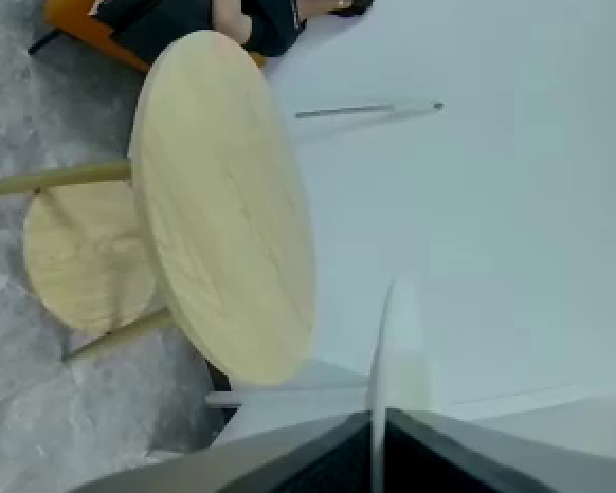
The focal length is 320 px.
[request] How far are the spot at pixel 547,257 and the spot at pixel 178,132 from each other (inches)?
[reply] 45 in
[request] How far are the spot at pixel 85,240 and the spot at pixel 331,15 from each other (inches)?
[reply] 42 in
[request] How far are the spot at pixel 388,85 and the spot at pixel 581,263 from each other (inches)?
[reply] 37 in
[request] When you look at this picture and think about how far things are from the camera, which would you say is nearer, the spot at pixel 178,132 or the spot at pixel 341,341?
[reply] The spot at pixel 178,132
[request] Along the viewing direction, how far away is the spot at pixel 85,240 (inches)?
[reply] 26 in
[request] From this vantage point, how far off is the spot at pixel 388,85 (inches)?
[reply] 40 in
[request] What's farther from the viewpoint: the spot at pixel 581,263 or the spot at pixel 331,15?
[reply] The spot at pixel 331,15
[request] What's the distance from my viewpoint to the spot at pixel 547,257 (inches)?
[reply] 36 in
